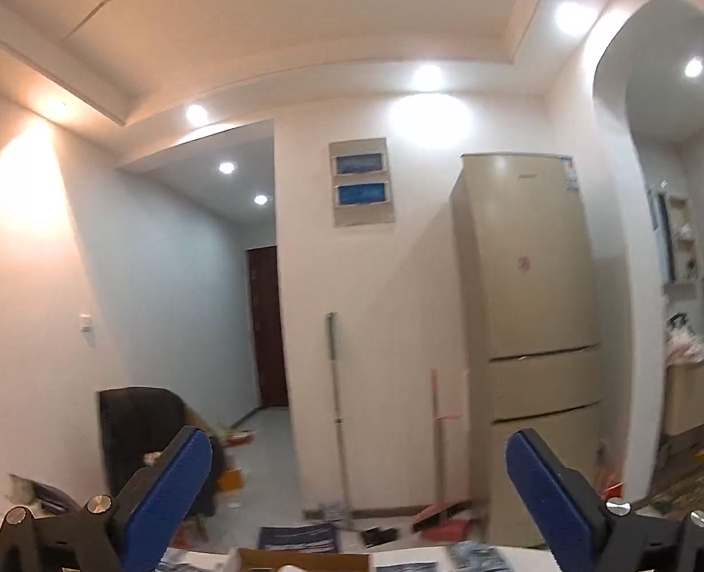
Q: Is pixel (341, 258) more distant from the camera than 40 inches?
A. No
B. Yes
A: B
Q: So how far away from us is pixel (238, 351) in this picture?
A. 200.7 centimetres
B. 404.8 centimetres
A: B
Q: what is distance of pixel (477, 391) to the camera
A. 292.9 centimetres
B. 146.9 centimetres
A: B
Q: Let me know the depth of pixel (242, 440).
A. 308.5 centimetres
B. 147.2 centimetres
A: A
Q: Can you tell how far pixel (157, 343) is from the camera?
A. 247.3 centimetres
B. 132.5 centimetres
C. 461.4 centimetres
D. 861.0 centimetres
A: A
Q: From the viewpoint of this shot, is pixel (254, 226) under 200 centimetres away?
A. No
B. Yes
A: A
